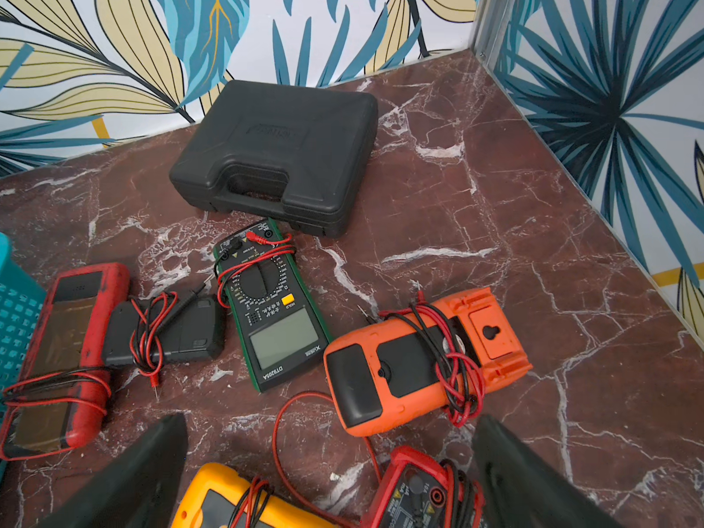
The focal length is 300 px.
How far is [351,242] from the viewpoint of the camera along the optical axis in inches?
14.64

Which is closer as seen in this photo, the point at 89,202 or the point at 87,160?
the point at 89,202

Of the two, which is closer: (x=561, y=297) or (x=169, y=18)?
(x=561, y=297)

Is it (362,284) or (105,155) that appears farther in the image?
(105,155)

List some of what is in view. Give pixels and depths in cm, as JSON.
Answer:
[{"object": "black hard-shell case", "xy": [275, 151], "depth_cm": 35.5}, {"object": "desk", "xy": [458, 205], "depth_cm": 38.7}]

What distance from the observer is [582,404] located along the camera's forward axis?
0.949 ft

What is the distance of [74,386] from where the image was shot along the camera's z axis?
0.268 m

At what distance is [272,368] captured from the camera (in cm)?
28.3

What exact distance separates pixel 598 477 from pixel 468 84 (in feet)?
1.566

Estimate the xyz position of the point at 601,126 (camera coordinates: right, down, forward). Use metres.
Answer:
(0.308, -0.160, 0.398)

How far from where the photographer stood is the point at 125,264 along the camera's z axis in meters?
0.373

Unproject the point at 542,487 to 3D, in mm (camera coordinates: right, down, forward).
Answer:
(42, 46, 71)

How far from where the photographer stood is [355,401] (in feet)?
0.806

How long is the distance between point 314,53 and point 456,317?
1.490ft

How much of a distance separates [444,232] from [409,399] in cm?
19.7

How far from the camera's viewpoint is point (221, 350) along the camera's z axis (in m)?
0.313

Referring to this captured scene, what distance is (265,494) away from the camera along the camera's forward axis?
23.6 centimetres

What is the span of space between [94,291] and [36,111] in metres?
0.349
